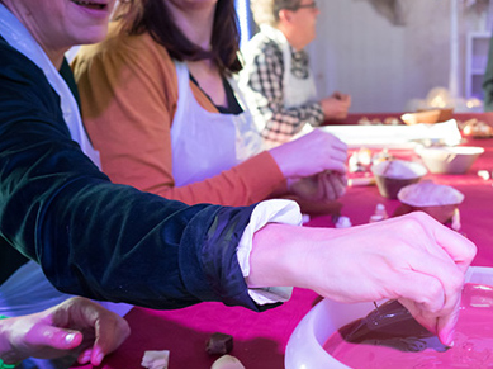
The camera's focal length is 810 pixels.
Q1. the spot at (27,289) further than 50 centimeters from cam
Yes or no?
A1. Yes.

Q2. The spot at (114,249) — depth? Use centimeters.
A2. I'd say 84.9 centimeters.

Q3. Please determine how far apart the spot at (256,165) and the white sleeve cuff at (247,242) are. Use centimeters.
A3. They're about 49.5 centimeters apart.

